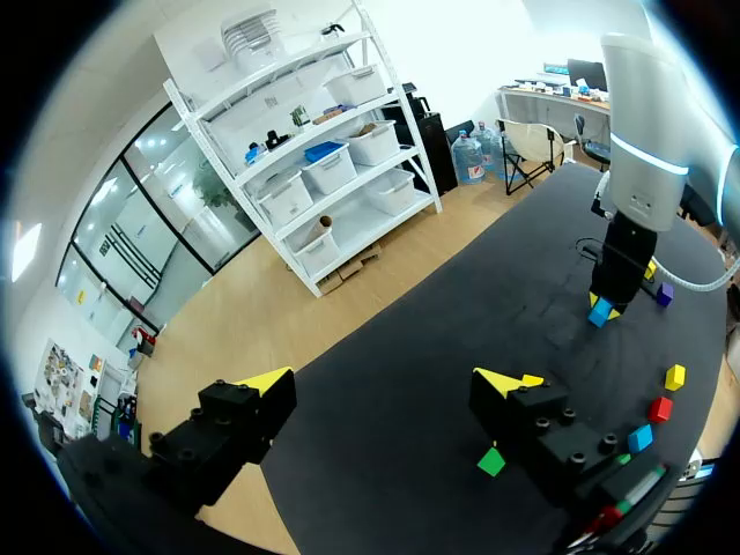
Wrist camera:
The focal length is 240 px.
Prompt: Is the camera closer to the spot at pixel x=511, y=322 than to the spot at pixel x=452, y=137? (Y/N)
Response: Y

Prompt: The spot at pixel x=243, y=256 and the spot at pixel x=245, y=110: which of them is farther from the lens?
Response: spot at pixel x=243, y=256

Prompt: What distance is the spot at pixel x=287, y=466 from the camera at, in inches?
Response: 12.2

Prompt: Given the spot at pixel x=522, y=272 and the spot at pixel x=328, y=224, return the one farther from the camera.
Response: spot at pixel x=328, y=224

Prompt: I'm wondering how far the spot at pixel x=522, y=272 is from the spot at pixel x=328, y=224. Measure in inches.
Response: 47.0

